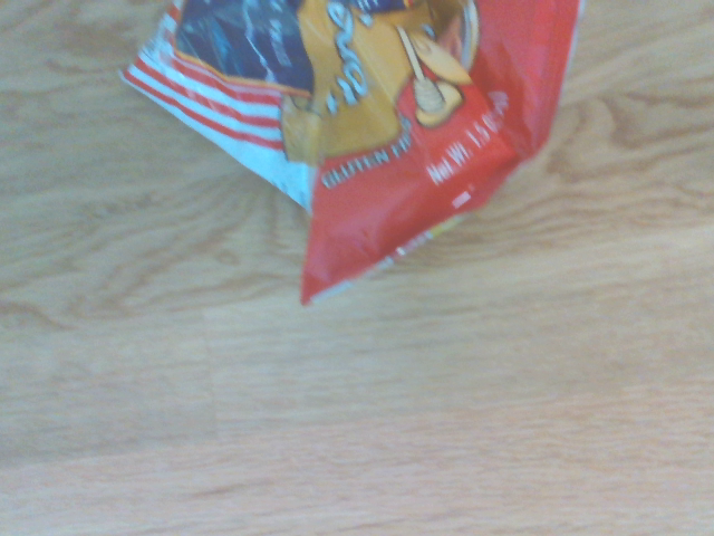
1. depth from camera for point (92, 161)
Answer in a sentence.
The depth is 28.7 centimeters.
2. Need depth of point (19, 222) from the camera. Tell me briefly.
29.1 centimeters.
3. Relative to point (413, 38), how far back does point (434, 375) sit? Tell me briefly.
Roughly 6.3 centimeters farther from the camera.
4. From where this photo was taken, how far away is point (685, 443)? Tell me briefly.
Estimated at 22.9 centimeters.
